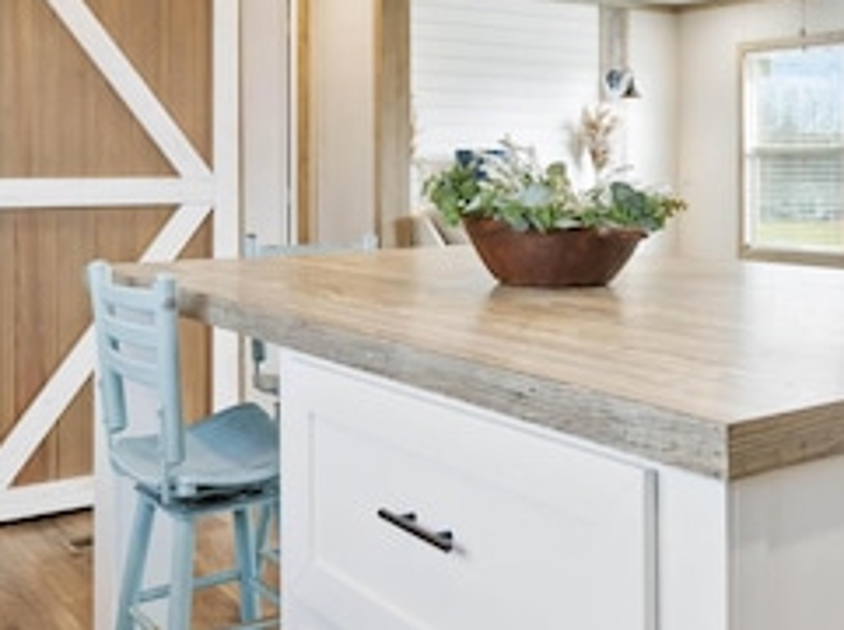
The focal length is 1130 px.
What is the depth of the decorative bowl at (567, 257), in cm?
197.4
